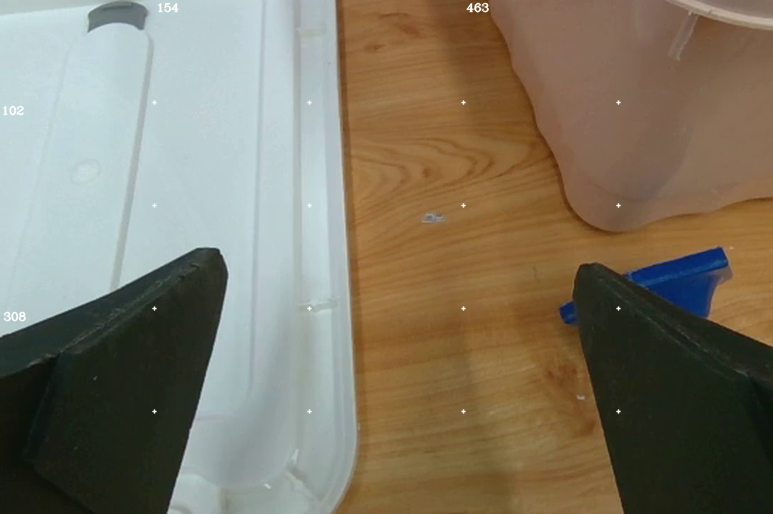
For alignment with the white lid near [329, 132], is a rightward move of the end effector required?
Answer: No
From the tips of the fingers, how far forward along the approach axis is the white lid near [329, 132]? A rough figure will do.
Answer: 95 mm
